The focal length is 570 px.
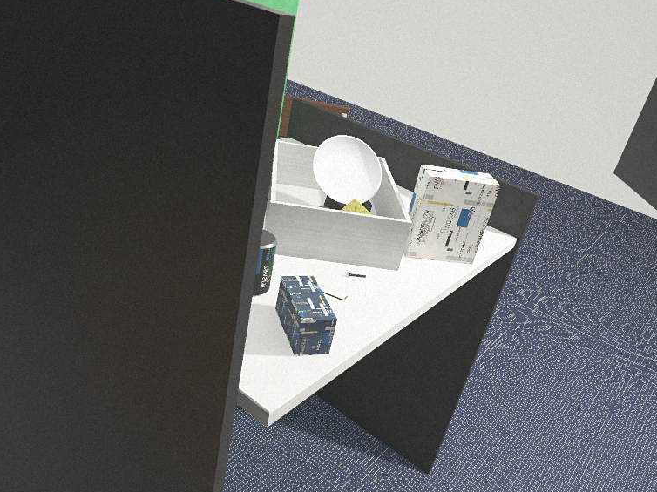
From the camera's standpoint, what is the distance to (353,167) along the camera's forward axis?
1.43 m

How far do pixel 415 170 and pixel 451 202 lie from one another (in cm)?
43.4

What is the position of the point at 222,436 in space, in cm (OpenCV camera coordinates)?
(-13.4, 24.1, 72.2)

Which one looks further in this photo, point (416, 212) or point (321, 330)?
point (416, 212)

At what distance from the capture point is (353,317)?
3.533 ft

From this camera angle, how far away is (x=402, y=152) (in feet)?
5.59

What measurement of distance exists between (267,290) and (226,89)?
590 mm

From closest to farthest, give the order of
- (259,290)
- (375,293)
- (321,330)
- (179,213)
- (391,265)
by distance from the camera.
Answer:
(179,213) < (321,330) < (259,290) < (375,293) < (391,265)

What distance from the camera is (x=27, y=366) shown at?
3.449 feet

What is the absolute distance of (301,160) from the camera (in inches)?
60.74

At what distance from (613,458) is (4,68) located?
236.9 centimetres

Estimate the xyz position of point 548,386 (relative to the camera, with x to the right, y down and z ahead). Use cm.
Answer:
(97.8, 62.3, 255.4)

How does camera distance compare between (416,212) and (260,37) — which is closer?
(260,37)

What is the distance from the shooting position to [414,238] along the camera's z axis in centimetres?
131.1

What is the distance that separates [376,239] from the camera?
122.7 cm

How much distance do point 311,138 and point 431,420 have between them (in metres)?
1.02

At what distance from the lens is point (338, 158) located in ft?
4.68
